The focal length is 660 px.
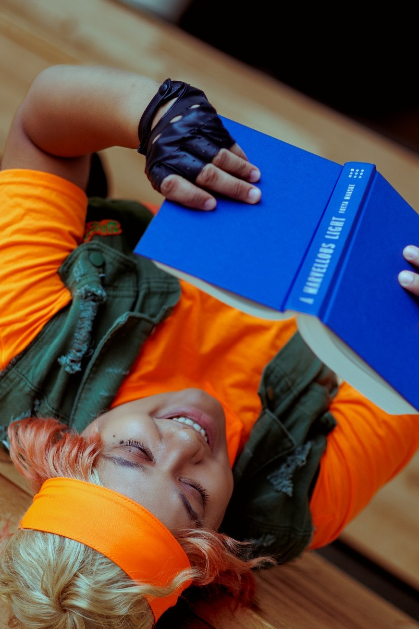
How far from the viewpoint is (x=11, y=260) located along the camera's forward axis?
2.96 feet

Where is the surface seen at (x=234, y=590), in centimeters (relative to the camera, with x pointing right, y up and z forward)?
(3, -32, 76)

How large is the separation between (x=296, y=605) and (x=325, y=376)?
14.6 inches

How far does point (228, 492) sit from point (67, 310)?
34cm

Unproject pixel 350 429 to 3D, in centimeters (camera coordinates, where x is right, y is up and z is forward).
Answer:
(22, -19, 105)

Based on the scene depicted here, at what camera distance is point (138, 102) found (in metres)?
0.80

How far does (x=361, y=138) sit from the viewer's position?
1.47 metres

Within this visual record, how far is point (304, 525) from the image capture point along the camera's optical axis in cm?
98

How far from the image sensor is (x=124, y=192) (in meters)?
1.45

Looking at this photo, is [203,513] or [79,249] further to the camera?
[79,249]

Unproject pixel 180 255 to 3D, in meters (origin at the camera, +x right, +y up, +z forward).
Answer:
(-0.03, 0.05, 0.59)

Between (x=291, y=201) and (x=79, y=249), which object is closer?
(x=291, y=201)

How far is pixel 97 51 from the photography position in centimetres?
155

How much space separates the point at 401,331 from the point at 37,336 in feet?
1.68

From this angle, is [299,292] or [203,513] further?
[203,513]

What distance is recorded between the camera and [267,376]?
103 cm

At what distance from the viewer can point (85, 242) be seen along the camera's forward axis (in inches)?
38.9

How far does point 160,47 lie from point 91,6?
202 millimetres

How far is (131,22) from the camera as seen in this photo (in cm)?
157

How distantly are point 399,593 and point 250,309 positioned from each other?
101 centimetres

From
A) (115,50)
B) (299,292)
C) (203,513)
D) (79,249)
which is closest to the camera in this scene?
(299,292)

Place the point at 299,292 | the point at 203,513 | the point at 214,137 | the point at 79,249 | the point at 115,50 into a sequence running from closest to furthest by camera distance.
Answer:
the point at 299,292 → the point at 214,137 → the point at 203,513 → the point at 79,249 → the point at 115,50

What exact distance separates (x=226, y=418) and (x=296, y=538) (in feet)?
0.67
